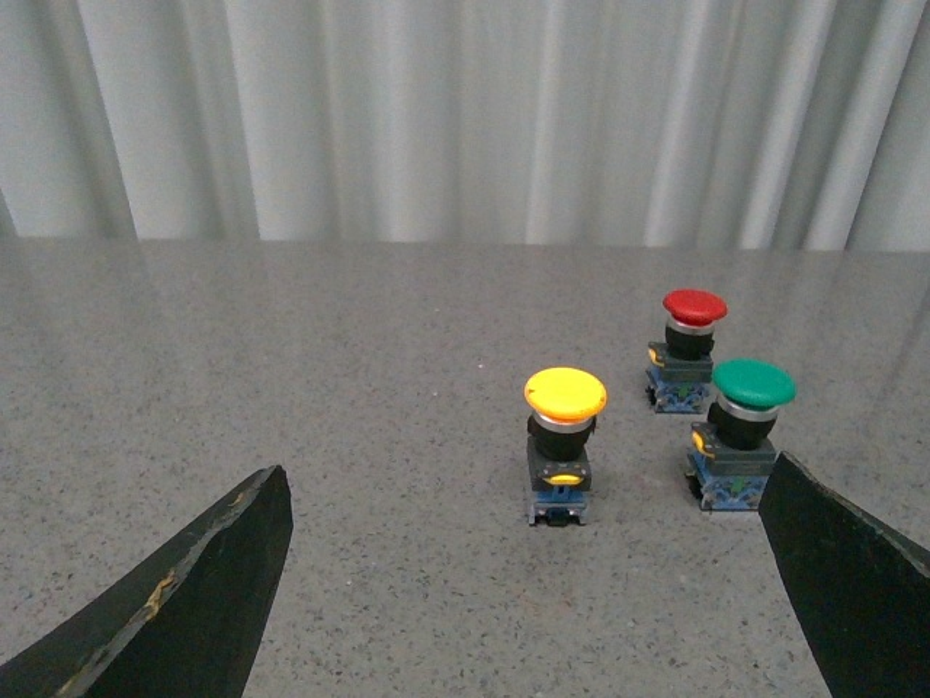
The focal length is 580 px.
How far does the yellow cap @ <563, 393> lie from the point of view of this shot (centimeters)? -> Somewhere near 27.6 centimeters.
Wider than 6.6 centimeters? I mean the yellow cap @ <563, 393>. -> no
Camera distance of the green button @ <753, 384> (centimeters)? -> Somewhere near 28.0 centimeters.
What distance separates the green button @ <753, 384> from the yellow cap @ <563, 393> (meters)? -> The distance is about 0.093 meters.
